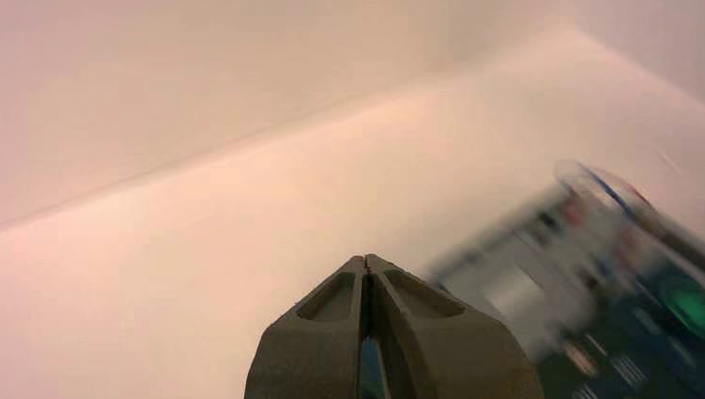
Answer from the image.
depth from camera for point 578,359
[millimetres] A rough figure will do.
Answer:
The distance from the camera to point 578,359 is 337mm.
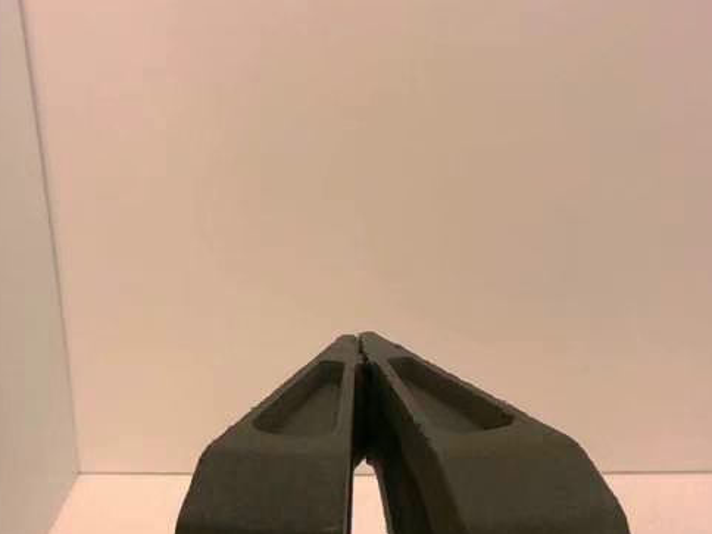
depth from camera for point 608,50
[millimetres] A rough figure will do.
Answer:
The distance from the camera to point 608,50 is 499mm.
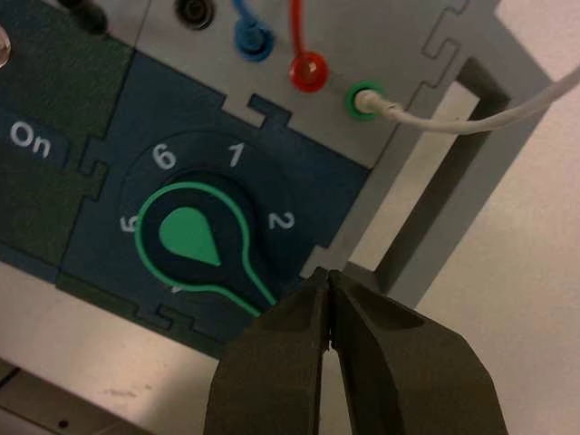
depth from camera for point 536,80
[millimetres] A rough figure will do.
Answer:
The distance from the camera to point 536,80 is 137mm.
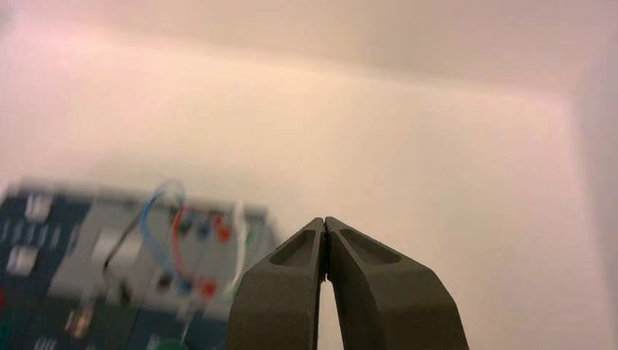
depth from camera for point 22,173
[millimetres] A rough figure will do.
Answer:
The distance from the camera to point 22,173 is 441mm.
